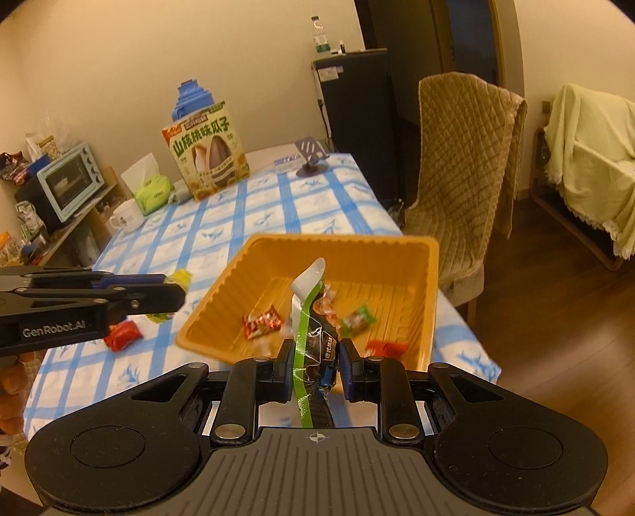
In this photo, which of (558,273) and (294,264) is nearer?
(294,264)

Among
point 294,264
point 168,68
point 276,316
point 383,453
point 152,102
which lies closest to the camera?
point 383,453

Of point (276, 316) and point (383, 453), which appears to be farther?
point (276, 316)

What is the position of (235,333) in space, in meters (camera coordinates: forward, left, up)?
(0.388, 0.108, -0.080)

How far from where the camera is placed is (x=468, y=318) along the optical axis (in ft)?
3.423

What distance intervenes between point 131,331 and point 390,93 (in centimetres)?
119.0

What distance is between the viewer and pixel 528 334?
102.4 centimetres

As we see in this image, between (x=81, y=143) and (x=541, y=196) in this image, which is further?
(x=541, y=196)

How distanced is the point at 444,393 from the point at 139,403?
0.080m

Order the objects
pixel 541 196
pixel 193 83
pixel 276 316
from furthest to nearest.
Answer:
pixel 541 196 → pixel 193 83 → pixel 276 316

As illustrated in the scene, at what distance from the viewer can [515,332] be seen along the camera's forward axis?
1.056 meters

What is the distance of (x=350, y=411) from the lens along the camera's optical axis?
0.922 feet

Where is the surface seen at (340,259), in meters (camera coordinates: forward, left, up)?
(0.408, -0.034, 0.021)

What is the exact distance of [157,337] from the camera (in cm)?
42.1

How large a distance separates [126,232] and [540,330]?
1640 mm

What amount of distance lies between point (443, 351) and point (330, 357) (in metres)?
0.234

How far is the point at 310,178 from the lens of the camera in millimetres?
737

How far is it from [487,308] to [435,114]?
0.864 m

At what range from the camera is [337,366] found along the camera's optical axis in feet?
0.413

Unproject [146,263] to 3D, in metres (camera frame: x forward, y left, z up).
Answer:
(0.618, 0.397, 0.027)

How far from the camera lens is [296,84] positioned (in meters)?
1.230

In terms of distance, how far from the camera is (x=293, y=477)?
45 millimetres

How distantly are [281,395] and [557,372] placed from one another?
129.5 cm
